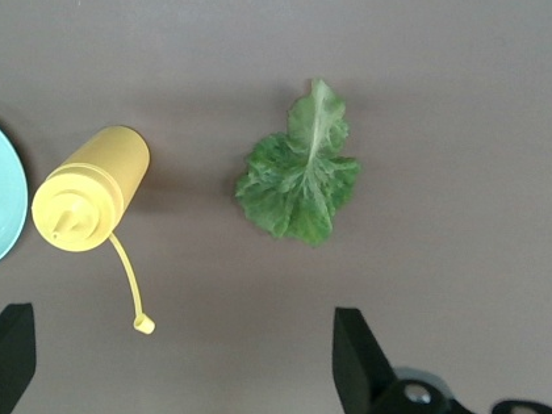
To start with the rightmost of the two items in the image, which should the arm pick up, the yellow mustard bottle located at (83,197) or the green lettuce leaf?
the green lettuce leaf
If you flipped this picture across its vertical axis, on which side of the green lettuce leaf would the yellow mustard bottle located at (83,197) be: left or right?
right
